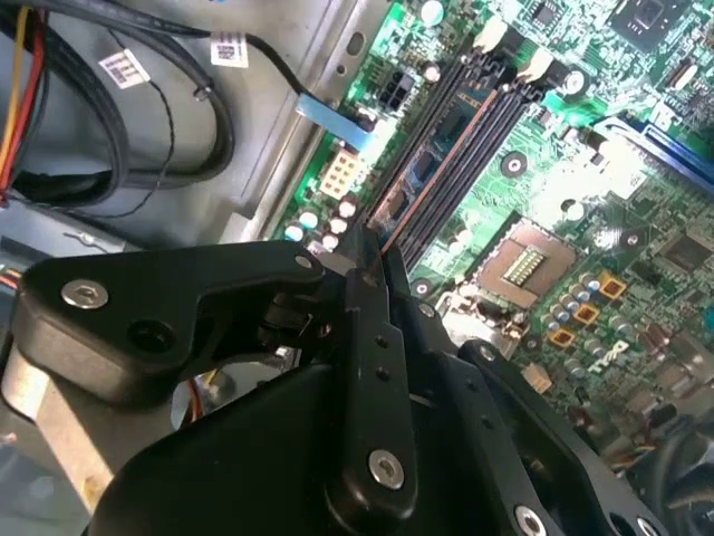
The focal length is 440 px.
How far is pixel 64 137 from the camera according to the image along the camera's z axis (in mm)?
201

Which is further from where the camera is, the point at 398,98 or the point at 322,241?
the point at 322,241

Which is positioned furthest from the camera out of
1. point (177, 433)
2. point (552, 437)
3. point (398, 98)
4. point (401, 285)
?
point (398, 98)

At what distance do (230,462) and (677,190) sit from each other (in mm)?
228

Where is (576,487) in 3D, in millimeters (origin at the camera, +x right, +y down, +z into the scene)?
(42, 42, 83)

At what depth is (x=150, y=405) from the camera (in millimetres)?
69

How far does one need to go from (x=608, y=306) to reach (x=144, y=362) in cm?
23.9

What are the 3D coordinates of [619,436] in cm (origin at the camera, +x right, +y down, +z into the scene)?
(15.3, 9.8, 25.3)

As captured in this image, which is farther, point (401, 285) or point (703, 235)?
point (703, 235)

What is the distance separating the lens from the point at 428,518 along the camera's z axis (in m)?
0.064

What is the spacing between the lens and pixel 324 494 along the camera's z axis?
63 millimetres

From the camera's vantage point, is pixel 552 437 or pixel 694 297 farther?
pixel 694 297

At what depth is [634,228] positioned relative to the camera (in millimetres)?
213

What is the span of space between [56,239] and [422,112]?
15.3cm

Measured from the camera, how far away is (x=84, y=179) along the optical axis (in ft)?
0.624

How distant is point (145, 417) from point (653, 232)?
234 millimetres

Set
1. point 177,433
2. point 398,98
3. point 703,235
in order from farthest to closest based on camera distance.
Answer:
point 703,235 → point 398,98 → point 177,433

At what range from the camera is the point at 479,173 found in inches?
7.65

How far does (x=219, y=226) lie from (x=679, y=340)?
26.0 cm

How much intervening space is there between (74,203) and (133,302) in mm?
151

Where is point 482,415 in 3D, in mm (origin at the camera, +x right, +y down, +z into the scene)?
(24, 28, 82)

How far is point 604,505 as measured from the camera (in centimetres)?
7.8

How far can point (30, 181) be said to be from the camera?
186mm
